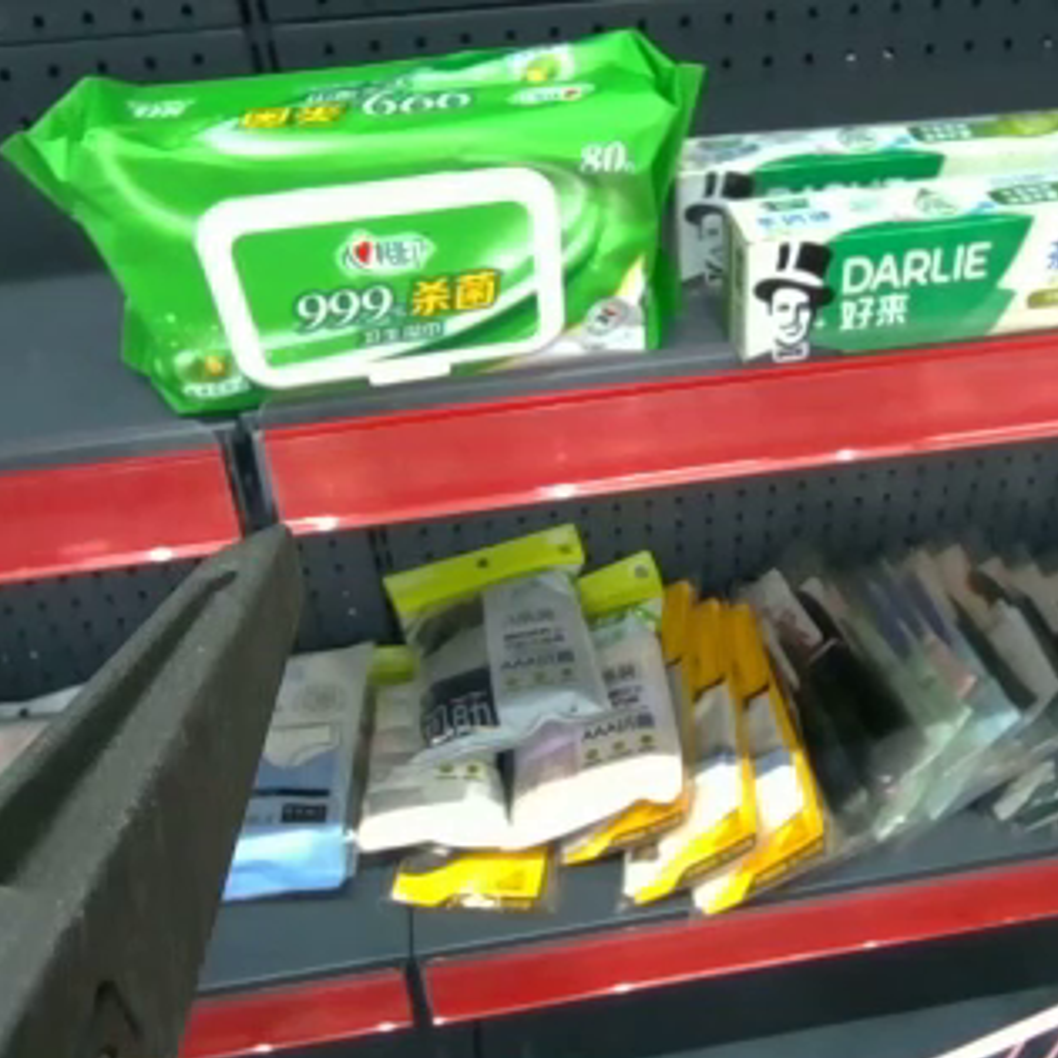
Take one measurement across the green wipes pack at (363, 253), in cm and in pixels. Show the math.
Physical span ≈ 11.0 cm
Endpoints: (347, 69), (375, 383)
Apparent span = sqrt((375 - 347)^2 + (383 - 69)^2) = 315 px
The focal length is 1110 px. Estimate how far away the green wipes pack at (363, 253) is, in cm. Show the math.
Distance from the camera = focal length * physical span / apparent span = 1110 * 11.0 / 315 = 38.8 cm
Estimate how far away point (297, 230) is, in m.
0.370
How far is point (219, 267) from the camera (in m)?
0.373
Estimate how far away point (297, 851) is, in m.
0.748
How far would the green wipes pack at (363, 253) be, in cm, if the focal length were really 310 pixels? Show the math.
Distance from the camera = focal length * physical span / apparent span = 310 * 11.0 / 315 = 10.8 cm
